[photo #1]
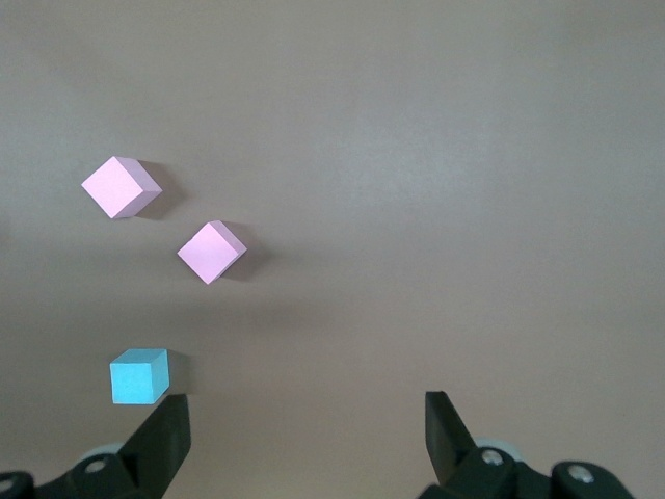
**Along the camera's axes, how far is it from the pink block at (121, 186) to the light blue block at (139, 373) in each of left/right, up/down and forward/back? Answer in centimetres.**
0.5 cm to the right / 25.8 cm down / 4.0 cm forward

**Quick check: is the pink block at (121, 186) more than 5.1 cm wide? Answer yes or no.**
yes

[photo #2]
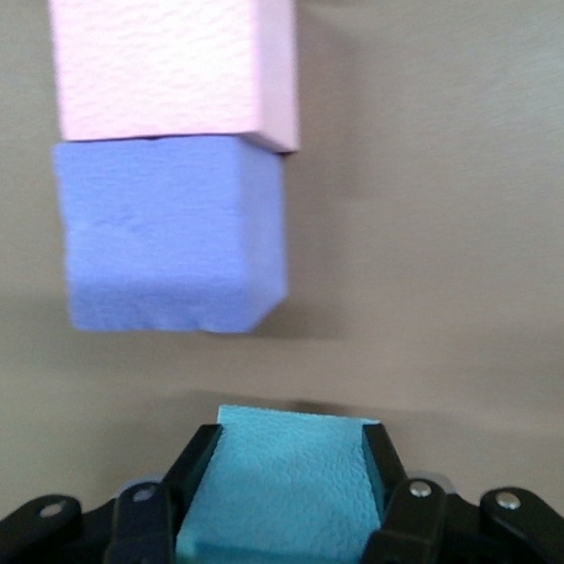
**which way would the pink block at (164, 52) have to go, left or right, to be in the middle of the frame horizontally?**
right

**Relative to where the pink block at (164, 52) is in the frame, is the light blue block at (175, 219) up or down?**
down

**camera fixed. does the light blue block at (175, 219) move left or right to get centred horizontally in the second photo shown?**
right

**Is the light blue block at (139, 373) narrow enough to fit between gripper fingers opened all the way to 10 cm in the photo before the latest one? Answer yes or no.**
yes

